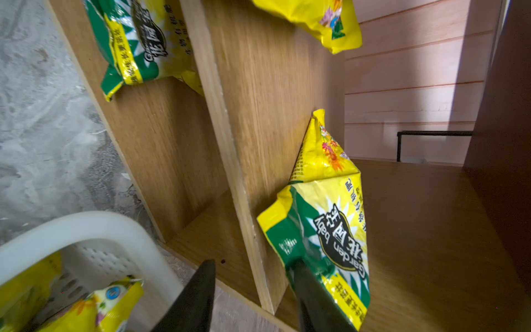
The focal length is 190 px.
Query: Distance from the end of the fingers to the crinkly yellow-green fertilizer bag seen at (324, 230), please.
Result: 0.050 metres.
